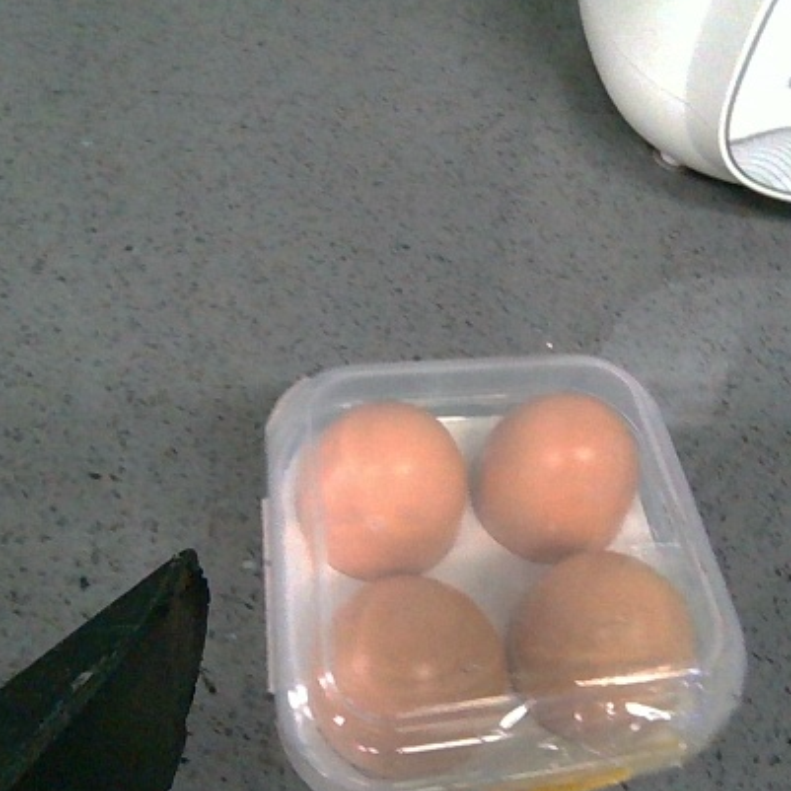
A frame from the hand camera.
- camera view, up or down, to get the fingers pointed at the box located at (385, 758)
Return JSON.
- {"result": "down"}
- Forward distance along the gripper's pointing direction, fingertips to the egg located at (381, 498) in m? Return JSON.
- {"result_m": 0.062}
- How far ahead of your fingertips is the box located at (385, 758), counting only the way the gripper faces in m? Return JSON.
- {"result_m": 0.022}
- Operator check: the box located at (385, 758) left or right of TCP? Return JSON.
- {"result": "left"}
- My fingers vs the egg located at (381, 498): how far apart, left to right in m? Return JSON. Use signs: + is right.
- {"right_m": -0.025}
